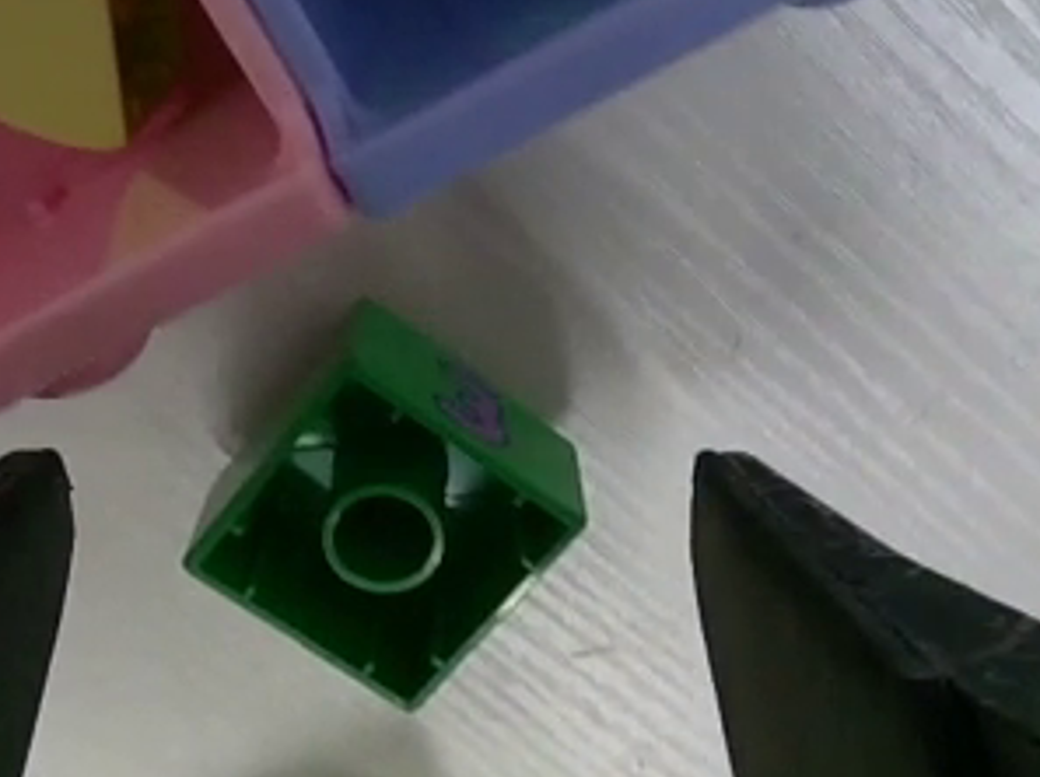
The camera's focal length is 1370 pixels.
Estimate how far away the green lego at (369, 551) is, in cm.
15.3
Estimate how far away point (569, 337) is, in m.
0.161
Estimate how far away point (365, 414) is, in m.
0.147
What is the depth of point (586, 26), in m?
0.073
